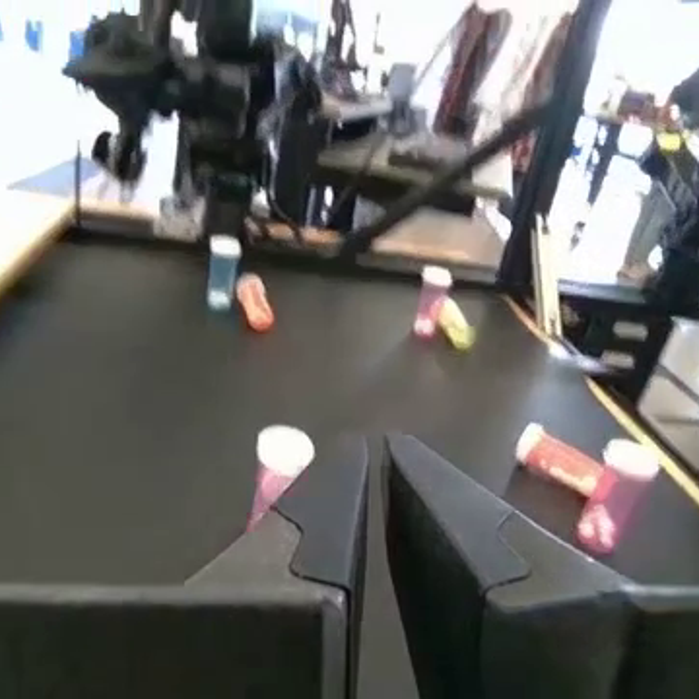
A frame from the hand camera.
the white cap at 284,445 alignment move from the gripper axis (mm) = 25 to the left, then 89 down
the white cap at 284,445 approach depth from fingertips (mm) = 173
